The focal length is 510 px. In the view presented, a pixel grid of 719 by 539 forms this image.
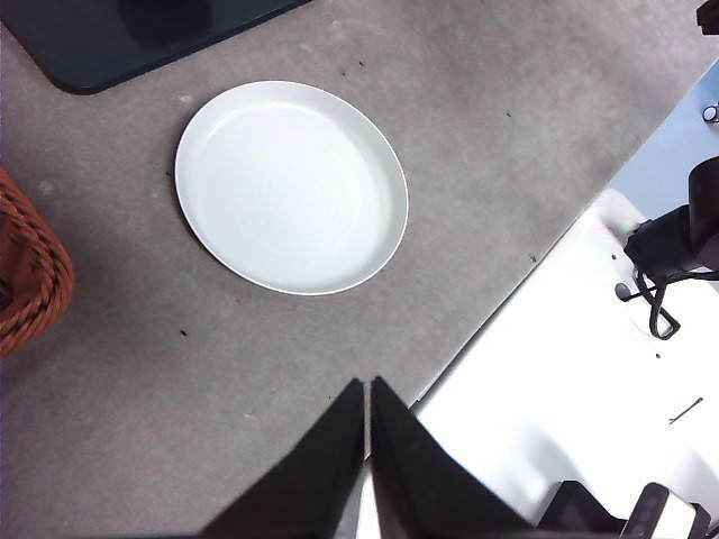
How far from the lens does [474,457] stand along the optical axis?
40.1 centimetres

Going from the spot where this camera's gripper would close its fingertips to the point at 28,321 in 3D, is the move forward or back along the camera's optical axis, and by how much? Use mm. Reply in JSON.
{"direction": "forward", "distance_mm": 146}

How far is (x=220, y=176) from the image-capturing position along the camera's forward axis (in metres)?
0.40

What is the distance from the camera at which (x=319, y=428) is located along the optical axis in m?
0.10

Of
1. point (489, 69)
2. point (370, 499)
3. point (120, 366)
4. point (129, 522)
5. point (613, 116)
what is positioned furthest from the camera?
point (613, 116)

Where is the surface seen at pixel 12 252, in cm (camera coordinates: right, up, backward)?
(-20.5, 1.0, -29.6)

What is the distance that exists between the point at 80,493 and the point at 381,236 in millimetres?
273

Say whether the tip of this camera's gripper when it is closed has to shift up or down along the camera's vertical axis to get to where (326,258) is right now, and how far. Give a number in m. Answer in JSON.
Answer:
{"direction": "up", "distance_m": 0.039}

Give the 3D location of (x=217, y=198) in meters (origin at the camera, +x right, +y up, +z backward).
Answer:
(-0.115, 0.055, -0.389)

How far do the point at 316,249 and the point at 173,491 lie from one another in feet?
0.64

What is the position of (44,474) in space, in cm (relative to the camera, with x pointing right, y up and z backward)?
(-19.0, -12.0, -30.0)

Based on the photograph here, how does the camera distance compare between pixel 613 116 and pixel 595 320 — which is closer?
pixel 595 320

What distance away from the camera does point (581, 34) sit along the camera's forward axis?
0.64 metres

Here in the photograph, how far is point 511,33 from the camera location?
59.0cm

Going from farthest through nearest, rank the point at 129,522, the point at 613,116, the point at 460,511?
the point at 613,116, the point at 129,522, the point at 460,511

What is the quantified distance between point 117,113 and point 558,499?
459mm

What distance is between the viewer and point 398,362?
1.329ft

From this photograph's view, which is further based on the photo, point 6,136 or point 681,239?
point 681,239

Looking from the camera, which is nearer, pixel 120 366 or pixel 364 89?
pixel 120 366

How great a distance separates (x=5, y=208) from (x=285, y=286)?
0.18 m

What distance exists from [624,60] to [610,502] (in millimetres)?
529

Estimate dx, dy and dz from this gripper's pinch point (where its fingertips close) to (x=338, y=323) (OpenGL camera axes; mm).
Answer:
(-24, -13, -274)

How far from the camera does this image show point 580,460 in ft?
1.43

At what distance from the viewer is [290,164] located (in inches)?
16.62

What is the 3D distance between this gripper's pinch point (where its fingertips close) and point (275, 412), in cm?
25.5

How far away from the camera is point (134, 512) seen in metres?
0.31

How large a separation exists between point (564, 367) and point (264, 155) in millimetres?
321
